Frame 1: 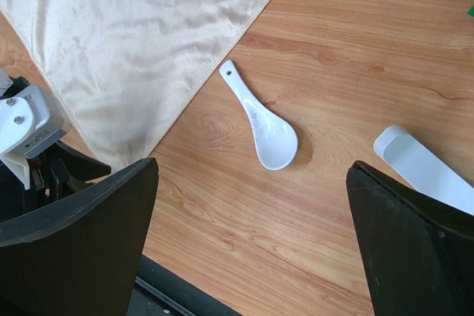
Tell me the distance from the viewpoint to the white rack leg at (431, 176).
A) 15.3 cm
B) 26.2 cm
B
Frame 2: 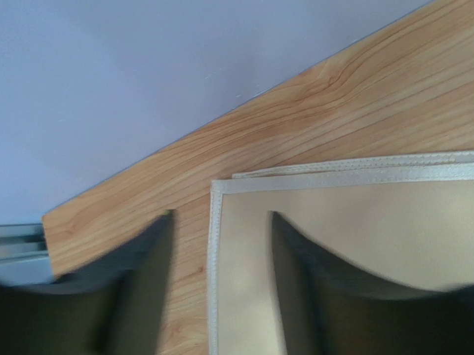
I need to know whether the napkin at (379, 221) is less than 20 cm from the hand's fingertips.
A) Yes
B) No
A
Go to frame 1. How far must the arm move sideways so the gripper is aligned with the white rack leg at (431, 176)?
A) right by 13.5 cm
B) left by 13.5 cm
A
